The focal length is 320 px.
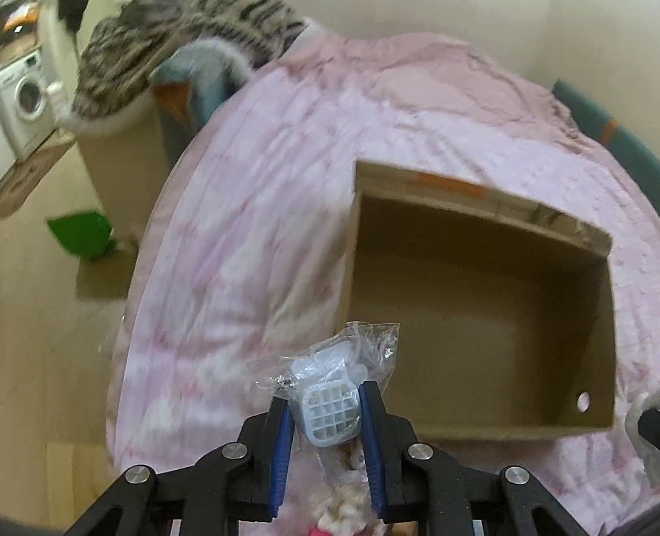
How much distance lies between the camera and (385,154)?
0.60m

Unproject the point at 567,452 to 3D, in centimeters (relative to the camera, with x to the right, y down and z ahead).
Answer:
(27.1, 19.7, 24.7)

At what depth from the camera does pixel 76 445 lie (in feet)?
1.54

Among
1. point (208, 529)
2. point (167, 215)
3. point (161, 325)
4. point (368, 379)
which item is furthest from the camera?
point (167, 215)

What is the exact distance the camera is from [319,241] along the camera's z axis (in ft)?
1.34

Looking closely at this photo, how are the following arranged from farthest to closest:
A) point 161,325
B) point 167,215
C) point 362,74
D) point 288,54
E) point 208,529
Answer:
point 362,74 → point 288,54 → point 167,215 → point 161,325 → point 208,529

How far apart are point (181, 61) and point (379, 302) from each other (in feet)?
1.50

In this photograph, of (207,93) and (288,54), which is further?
(288,54)

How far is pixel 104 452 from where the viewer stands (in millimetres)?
470

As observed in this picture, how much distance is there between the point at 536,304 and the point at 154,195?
85.3 cm

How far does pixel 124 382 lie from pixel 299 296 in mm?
214

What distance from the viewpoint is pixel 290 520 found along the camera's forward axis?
0.21 meters

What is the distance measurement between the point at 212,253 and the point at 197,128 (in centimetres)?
23.9

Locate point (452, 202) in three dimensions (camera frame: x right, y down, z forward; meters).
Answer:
(0.172, -0.096, 0.428)

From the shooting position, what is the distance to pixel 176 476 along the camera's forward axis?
65 millimetres

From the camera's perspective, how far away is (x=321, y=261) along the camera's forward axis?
389 mm

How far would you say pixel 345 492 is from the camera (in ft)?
0.70

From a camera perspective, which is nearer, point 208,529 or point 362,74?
point 208,529

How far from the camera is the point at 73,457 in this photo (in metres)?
0.45

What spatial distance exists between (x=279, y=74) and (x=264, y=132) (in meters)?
0.31

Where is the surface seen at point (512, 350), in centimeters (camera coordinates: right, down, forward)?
(20.7, 8.8, 31.6)

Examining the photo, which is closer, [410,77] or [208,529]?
[208,529]

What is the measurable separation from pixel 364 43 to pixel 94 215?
1.28 meters
